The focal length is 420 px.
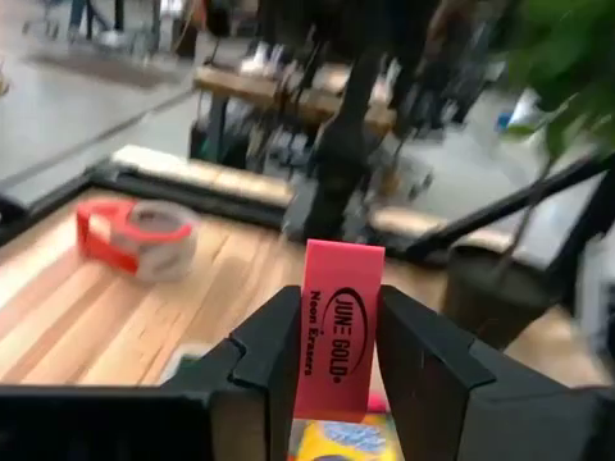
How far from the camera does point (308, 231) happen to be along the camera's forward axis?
62.1cm

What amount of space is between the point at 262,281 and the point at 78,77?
465.5 cm

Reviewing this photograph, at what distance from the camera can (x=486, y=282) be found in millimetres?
447

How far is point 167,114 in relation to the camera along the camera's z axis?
3793mm

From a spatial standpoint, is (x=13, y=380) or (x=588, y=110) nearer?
(x=588, y=110)

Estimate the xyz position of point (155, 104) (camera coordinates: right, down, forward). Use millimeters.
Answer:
(-1462, -1213, 3983)

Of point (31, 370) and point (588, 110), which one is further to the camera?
point (31, 370)

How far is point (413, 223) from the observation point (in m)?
0.700

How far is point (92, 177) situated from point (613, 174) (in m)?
0.738

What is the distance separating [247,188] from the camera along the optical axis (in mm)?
731

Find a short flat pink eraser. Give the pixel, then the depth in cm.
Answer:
(340, 320), 10.0 cm

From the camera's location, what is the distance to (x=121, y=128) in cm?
329.0

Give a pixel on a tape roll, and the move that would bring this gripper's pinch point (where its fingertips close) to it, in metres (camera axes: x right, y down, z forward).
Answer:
(135, 237), offset (-0.201, -0.012, 0.348)

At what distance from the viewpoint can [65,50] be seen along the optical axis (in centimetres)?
493.6

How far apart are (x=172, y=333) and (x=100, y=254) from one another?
142 millimetres

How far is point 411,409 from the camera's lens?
0.078 m

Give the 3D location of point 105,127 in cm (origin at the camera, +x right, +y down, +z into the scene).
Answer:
(-157.8, -80.5, 322.8)

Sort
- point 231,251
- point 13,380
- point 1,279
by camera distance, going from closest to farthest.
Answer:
point 13,380 < point 1,279 < point 231,251

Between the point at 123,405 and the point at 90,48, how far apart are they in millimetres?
6364
